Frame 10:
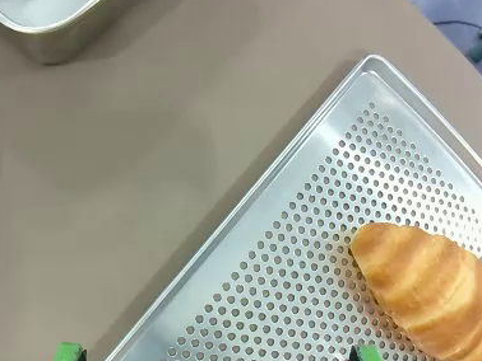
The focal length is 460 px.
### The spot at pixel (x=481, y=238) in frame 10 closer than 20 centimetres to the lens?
no

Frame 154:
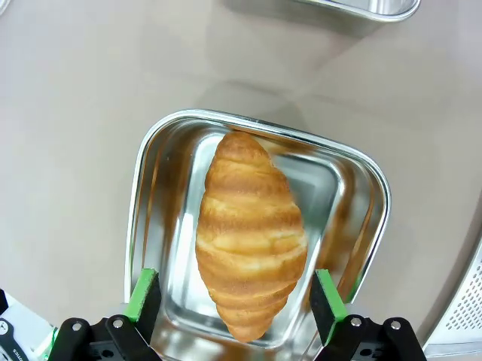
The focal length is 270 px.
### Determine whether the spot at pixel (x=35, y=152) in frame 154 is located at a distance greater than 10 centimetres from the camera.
yes

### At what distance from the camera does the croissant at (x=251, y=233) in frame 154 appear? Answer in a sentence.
The camera sees the croissant at (x=251, y=233) in frame 154 at a depth of 14.2 centimetres.

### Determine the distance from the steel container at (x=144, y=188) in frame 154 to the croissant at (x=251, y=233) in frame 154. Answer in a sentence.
Taking depth into account, the steel container at (x=144, y=188) in frame 154 and the croissant at (x=251, y=233) in frame 154 are 6.1 centimetres apart.

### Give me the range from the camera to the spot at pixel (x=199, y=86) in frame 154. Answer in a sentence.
The spot at pixel (x=199, y=86) in frame 154 is at a depth of 16.8 centimetres.

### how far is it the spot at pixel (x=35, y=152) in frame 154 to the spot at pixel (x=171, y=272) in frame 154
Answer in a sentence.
The straight-line distance between the spot at pixel (x=35, y=152) in frame 154 and the spot at pixel (x=171, y=272) in frame 154 is 16.7 centimetres.

